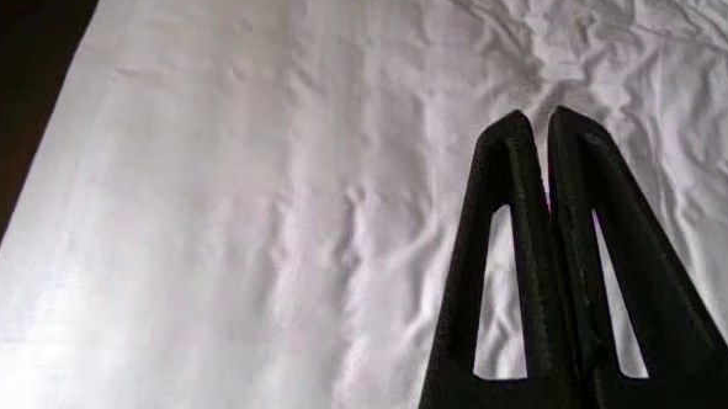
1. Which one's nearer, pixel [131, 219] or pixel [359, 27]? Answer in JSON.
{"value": "pixel [131, 219]"}
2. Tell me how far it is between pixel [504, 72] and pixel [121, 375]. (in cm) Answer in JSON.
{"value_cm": 47.0}
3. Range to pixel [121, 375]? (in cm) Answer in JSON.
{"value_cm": 64.9}
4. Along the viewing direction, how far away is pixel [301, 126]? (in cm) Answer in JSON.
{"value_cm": 78.7}
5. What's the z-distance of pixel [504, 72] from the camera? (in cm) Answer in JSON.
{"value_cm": 83.2}
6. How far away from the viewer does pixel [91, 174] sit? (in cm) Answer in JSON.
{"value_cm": 75.1}
